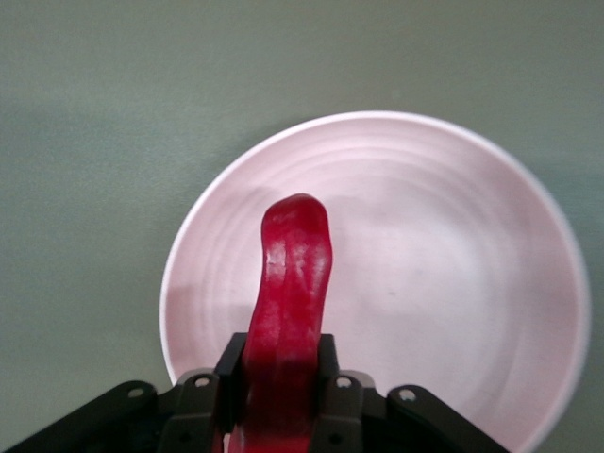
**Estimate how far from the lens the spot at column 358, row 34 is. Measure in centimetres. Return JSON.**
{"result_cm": 17.6}

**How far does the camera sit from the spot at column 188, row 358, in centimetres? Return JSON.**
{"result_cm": 17.8}

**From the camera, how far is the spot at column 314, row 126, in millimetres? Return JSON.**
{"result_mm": 158}

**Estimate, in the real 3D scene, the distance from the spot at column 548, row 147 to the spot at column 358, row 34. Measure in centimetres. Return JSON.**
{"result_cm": 11.1}

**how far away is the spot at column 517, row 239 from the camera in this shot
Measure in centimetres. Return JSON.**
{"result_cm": 17.6}

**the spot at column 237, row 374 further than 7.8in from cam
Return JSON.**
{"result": false}

